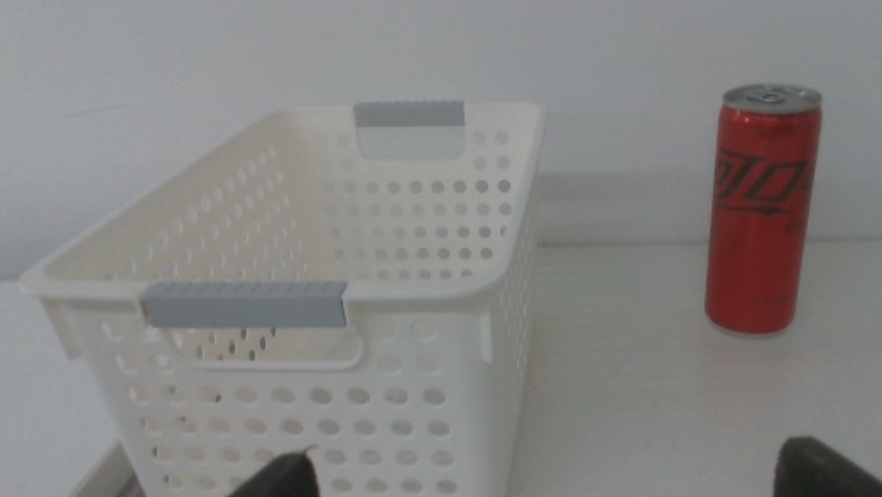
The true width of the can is 53 mm.
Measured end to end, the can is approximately 151 mm.
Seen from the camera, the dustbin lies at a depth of 258 mm.
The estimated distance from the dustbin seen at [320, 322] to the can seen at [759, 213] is 277 mm.
